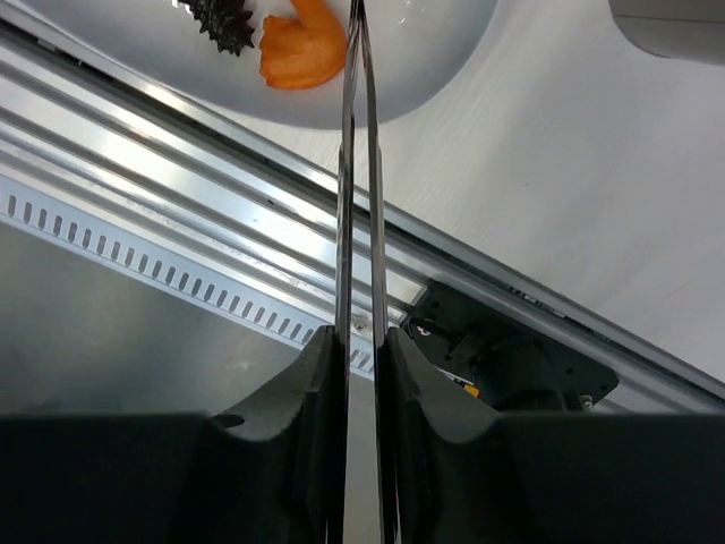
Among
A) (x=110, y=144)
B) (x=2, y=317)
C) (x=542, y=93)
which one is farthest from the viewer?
(x=2, y=317)

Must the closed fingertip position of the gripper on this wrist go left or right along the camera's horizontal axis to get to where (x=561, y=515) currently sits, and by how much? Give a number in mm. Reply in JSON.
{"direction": "right", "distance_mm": 16}

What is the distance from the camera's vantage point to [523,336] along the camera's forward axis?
363 millimetres

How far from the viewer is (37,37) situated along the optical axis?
0.268m

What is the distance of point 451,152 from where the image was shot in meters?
0.297

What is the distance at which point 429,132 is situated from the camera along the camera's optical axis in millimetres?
290

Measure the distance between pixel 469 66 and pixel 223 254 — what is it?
21.8 cm

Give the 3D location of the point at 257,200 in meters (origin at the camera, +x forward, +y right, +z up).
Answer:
(0.319, -0.079, 0.055)

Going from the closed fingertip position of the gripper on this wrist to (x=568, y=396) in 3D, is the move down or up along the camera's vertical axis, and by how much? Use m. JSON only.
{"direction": "down", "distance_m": 0.061}

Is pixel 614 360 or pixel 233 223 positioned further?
pixel 614 360

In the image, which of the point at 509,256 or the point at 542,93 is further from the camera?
the point at 509,256

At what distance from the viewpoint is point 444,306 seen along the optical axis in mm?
354

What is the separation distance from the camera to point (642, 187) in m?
0.306

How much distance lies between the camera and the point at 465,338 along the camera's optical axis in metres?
0.370

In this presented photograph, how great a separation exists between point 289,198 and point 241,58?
9.6cm

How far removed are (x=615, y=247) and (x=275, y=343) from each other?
0.934 ft

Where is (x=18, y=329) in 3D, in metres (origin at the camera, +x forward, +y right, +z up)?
(0.387, -0.308, -0.046)

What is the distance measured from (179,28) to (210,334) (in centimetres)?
23.6

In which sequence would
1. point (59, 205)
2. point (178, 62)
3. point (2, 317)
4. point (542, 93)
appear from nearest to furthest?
1. point (178, 62)
2. point (542, 93)
3. point (59, 205)
4. point (2, 317)

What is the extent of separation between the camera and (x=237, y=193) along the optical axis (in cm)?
31.5

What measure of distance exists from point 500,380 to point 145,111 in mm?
314

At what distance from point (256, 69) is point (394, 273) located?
0.172m

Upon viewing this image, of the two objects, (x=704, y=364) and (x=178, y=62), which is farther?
(x=704, y=364)

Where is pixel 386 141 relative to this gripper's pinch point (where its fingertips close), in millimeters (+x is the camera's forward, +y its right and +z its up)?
(144, 15, 109)

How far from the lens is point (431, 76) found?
0.810 ft

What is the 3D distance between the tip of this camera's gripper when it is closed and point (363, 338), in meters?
0.234

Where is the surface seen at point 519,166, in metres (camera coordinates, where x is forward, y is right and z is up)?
(0.300, 0.104, 0.075)
